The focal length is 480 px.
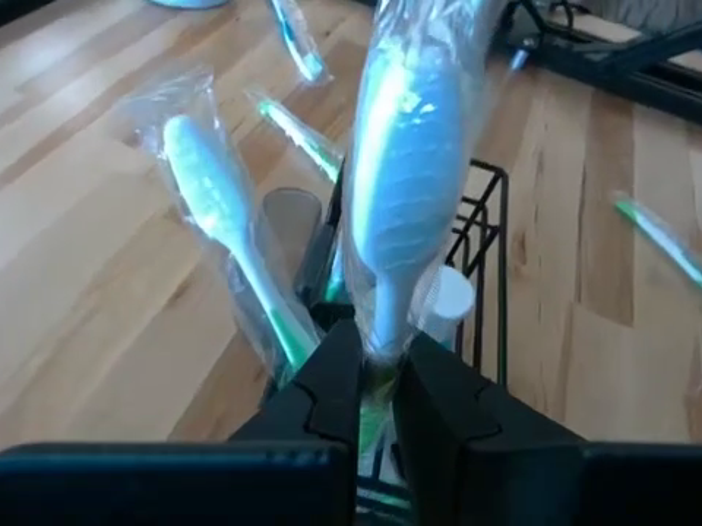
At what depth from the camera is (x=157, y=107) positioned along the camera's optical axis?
0.357 meters

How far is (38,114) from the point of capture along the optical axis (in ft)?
1.072

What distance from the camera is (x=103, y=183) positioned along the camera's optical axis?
0.300 meters

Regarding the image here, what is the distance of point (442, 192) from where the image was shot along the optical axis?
6.9 cm

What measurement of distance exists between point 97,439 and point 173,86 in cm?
28.0

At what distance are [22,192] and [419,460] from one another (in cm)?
30.9

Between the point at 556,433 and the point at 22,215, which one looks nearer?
the point at 556,433

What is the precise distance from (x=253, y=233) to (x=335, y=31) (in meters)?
0.433

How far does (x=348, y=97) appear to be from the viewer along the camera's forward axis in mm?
413

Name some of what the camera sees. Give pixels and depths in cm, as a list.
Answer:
- plastic-wrapped toothbrush (408, 176): 6.9 cm

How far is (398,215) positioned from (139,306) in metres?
0.222

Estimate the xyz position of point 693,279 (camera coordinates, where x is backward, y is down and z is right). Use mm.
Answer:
(-350, 12, 246)

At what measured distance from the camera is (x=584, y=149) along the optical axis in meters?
0.433

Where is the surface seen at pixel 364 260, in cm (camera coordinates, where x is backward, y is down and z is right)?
(-7.5, 0.0, 0.2)

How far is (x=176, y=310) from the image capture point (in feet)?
0.839

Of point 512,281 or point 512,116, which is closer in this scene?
point 512,281

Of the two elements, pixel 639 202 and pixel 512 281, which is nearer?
pixel 512 281

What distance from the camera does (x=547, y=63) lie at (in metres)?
0.509
